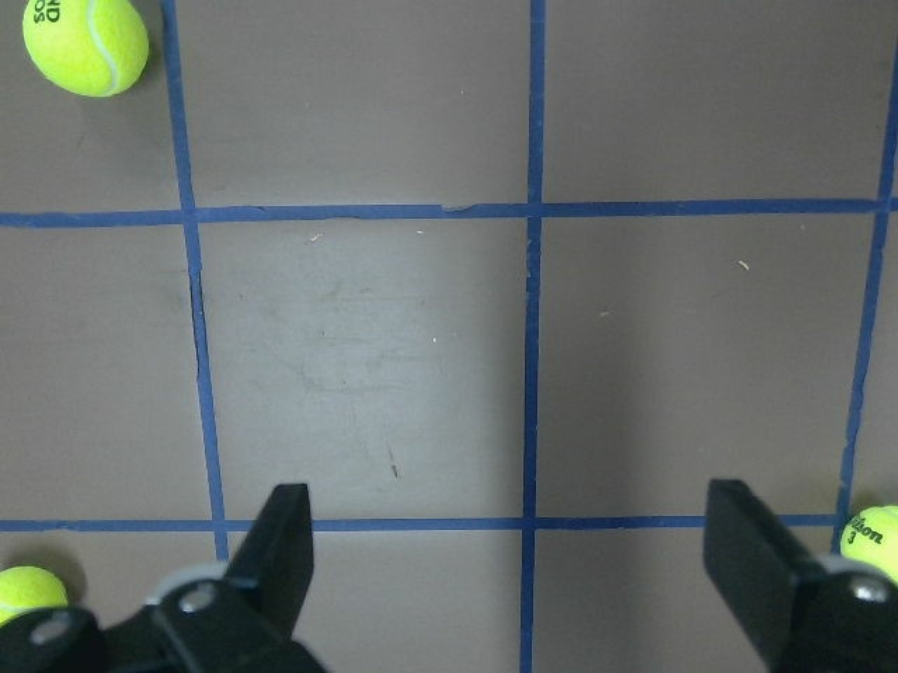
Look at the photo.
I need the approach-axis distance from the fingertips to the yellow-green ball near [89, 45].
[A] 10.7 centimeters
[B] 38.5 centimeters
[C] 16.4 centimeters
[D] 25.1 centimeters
D
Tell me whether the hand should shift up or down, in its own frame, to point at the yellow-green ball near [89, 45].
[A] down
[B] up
B
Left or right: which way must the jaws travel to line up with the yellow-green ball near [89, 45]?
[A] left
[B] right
A
